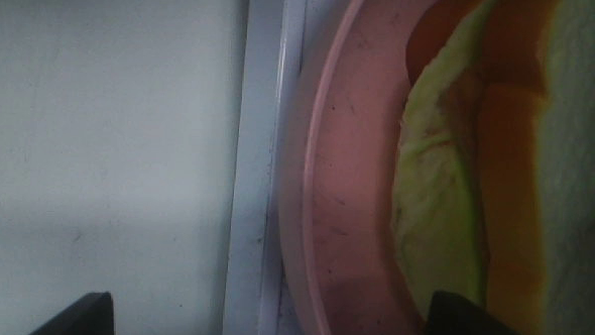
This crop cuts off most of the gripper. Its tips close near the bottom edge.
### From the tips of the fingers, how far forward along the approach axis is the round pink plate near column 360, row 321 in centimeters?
4.9 centimeters

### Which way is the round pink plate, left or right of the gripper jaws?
right

